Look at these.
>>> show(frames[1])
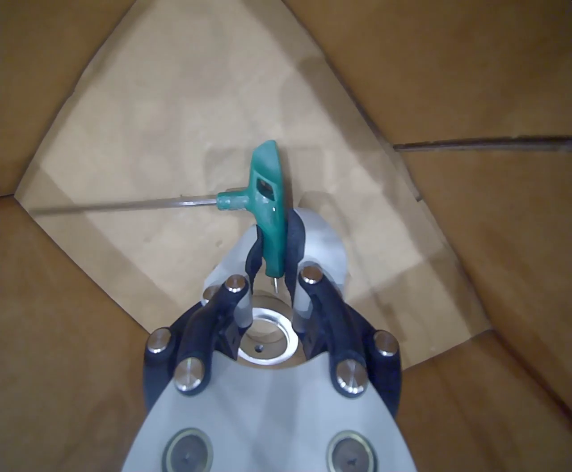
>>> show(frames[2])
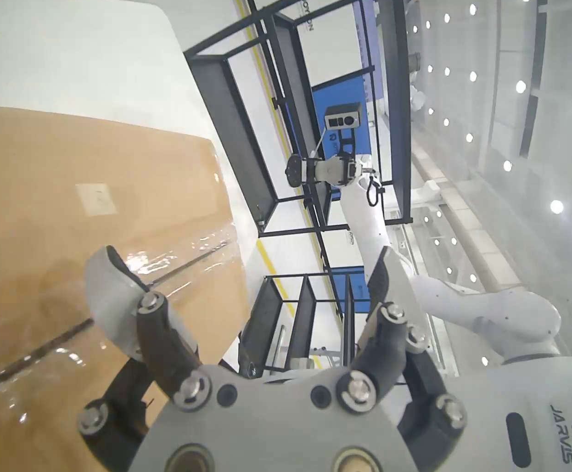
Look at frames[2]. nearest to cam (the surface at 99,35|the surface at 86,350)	the surface at 86,350
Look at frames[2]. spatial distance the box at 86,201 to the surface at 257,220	1.022 m
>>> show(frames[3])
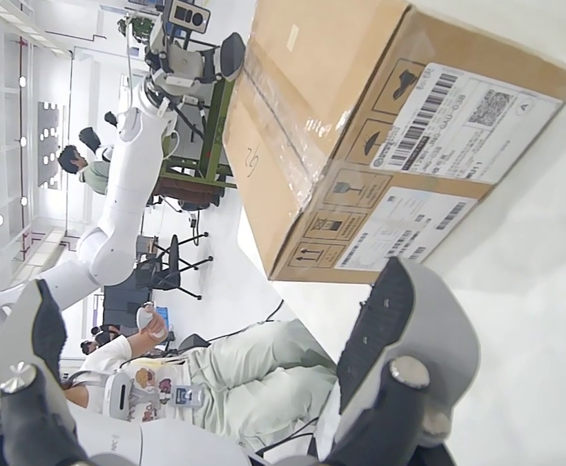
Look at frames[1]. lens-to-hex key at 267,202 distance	0.107 m
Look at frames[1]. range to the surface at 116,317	0.152 m
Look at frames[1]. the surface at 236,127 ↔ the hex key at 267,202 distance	0.044 m
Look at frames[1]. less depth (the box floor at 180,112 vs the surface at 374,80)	the surface at 374,80
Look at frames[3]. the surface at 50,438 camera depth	0.054 m
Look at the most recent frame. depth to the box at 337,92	0.249 m
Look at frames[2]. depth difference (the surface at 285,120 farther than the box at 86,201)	2.662 m
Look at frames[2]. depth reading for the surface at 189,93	0.455 m
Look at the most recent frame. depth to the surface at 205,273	3.301 m
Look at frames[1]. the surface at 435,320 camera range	0.137 m
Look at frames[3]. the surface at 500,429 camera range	0.282 m
